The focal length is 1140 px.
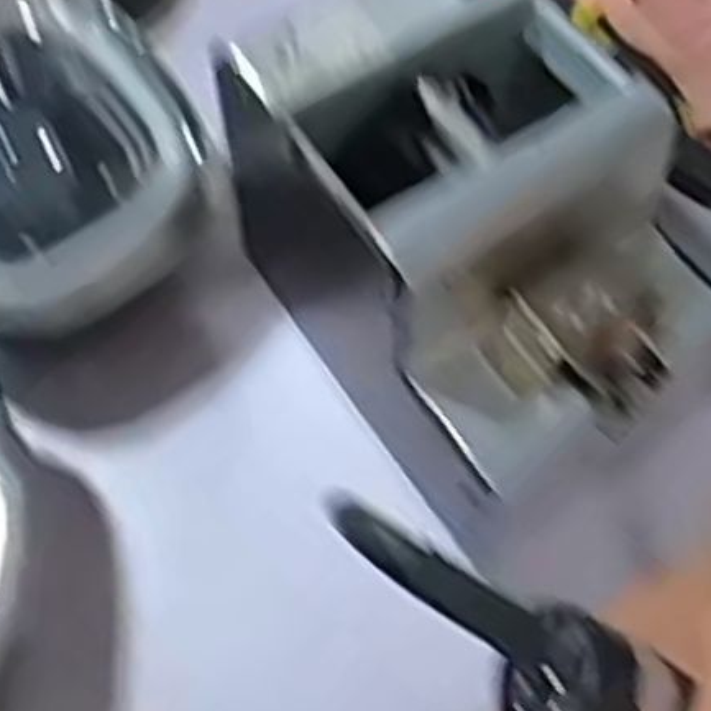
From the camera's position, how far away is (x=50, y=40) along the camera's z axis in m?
0.497

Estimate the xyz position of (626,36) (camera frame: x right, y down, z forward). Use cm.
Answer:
(14.3, -16.8, 58.1)

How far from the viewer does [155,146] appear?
19.53 inches

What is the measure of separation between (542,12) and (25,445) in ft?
0.884

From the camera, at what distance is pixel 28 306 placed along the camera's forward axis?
0.486 metres

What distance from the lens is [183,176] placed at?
1.615 feet

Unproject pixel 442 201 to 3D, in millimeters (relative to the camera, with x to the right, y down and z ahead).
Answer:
(33, -59, 431)

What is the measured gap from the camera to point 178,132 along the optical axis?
1.633ft

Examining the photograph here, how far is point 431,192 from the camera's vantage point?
437 mm

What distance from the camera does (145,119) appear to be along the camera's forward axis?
0.498 m

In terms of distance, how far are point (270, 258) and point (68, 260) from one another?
0.275 ft

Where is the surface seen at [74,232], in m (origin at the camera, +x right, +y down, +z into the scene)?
(-0.118, -0.053, 0.491)

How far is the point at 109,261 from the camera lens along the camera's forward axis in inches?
19.70

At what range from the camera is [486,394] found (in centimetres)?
41.6
